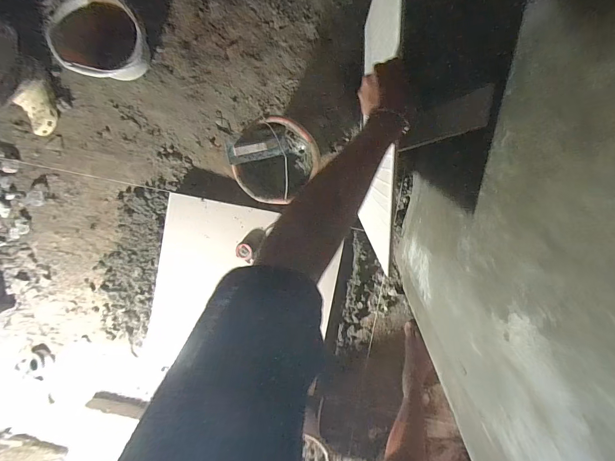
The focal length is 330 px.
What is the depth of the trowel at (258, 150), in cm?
97.5
